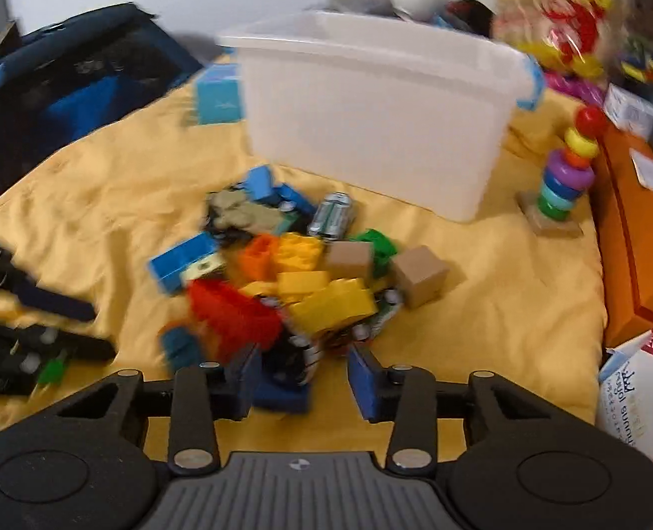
Query: How far back from the lens is the spot at (x=377, y=444)?
Options: 189 mm | 308 mm
Result: 189 mm
Query: What is the true 3D distance from the spot at (x=517, y=371) to the spot at (x=502, y=244)?
Options: 81 mm | 121 mm
Result: 121 mm
Query: I want to know how far the spot at (x=571, y=326) is from the camera.
Options: 623 mm | 233 mm | 381 mm
Result: 233 mm
Query: Checking: how far is the spot at (x=62, y=105) from my camera right now?
Options: 283 mm | 590 mm
Result: 590 mm
Query: Quick one: depth of the spot at (x=431, y=140)?
Options: 959 mm | 421 mm | 635 mm | 279 mm
Result: 279 mm
Query: How far is the spot at (x=517, y=371) from me, looking through this camera?
Options: 92 mm | 142 mm | 218 mm | 337 mm
Result: 218 mm
Query: Which sits closer to the camera, the spot at (x=502, y=244) or the spot at (x=444, y=100), in this frame?
Options: the spot at (x=444, y=100) | the spot at (x=502, y=244)
Result: the spot at (x=444, y=100)
